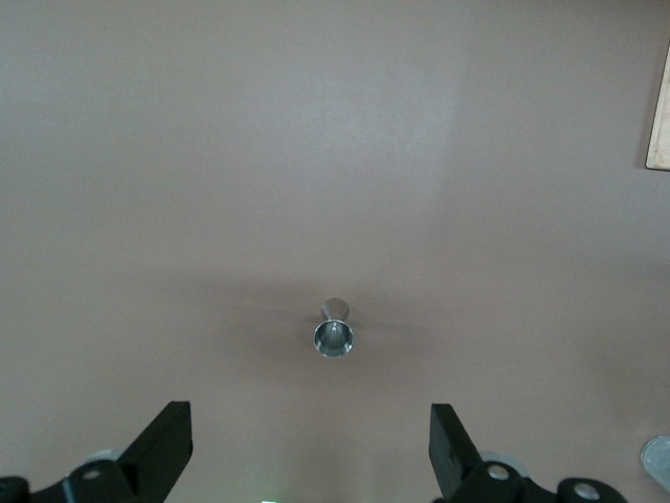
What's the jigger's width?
1.8 in
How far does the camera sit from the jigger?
22.4 in
